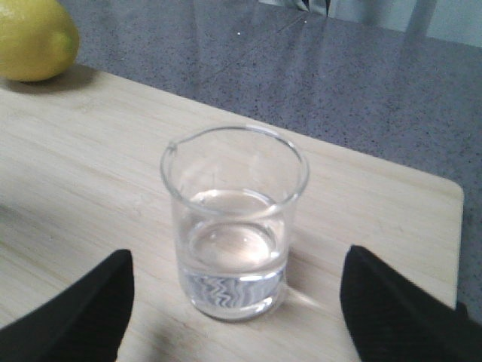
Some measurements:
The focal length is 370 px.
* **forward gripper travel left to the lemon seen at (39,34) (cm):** 17
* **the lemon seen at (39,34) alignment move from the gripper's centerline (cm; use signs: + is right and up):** (-13, 7)
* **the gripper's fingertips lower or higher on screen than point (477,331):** higher
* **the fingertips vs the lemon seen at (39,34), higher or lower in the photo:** lower
